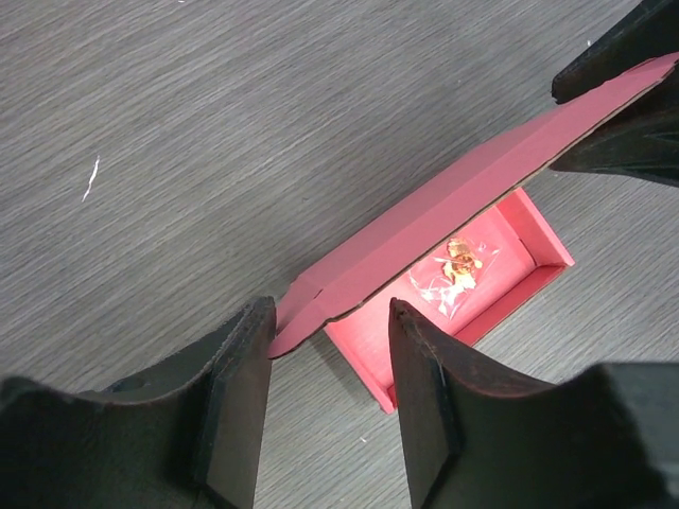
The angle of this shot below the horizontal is 81 deg.
